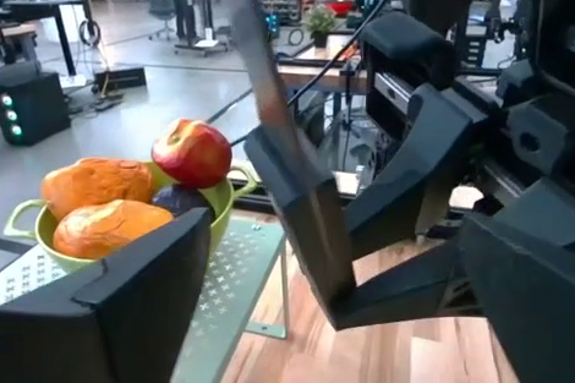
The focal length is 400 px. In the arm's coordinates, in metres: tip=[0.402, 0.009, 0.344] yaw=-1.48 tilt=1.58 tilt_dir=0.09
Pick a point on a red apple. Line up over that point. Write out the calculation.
Red apple: pixel (193, 152)
Where the gripper would land: (335, 261)
Error right in the image: about -0.100 m
Error up in the image: about 0.218 m
Image right, in the arm's axes = (cos(yaw), sin(yaw)) = (cos(-1.48), sin(-1.48)) = (0.091, -0.996)
Image up, in the arm's axes = (-sin(yaw), cos(yaw)) = (0.996, 0.091)
Move = error right * image right + error up * image up = -0.100 * (0.091, -0.996) + 0.218 * (0.996, 0.091) = (0.208, 0.119) m
Goal = tip + move = (0.402, 0.009) + (0.208, 0.119) = (0.610, 0.128) m
Distance to move = sqrt(0.208^2 + 0.119^2) = 0.240 m
Lined up already (within 0.02 m)? 0.240 >= 0.02, so no
